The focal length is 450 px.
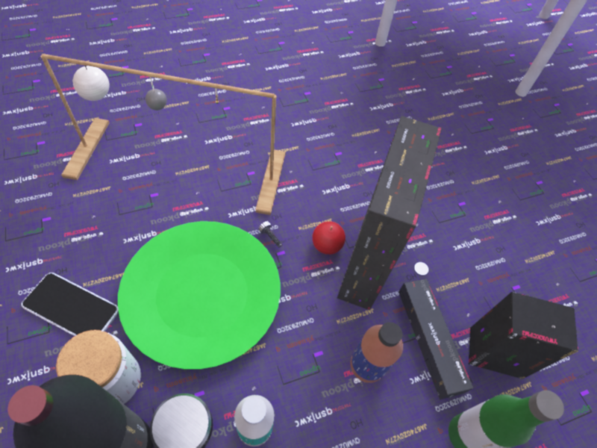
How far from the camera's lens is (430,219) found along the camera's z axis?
898mm

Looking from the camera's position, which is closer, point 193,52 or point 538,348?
point 538,348

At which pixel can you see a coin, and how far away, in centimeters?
(421, 269), 83.3 centimeters

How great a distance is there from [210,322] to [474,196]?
0.593 m

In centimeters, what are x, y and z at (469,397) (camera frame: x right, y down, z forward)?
(27.3, 27.7, 71.6)

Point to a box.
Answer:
(391, 211)

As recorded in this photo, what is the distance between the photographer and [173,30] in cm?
115.9

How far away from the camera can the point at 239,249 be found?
81.5 centimetres

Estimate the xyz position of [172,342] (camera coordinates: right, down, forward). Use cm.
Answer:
(-20.1, 18.9, 71.9)

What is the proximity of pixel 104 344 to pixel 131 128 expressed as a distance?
0.529m

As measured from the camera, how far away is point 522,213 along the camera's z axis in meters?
0.923

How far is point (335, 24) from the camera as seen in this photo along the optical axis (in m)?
1.227

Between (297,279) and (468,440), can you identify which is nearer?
(468,440)

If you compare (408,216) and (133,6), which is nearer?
(408,216)

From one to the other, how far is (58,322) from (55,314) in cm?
1.6

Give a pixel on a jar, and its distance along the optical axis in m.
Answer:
(101, 363), 0.591 m

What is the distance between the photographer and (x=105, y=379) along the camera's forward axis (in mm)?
580

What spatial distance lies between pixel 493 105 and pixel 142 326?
3.068ft

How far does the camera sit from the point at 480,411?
1.947ft

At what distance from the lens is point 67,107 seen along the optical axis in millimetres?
828

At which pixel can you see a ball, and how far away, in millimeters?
[156, 99], 762 millimeters
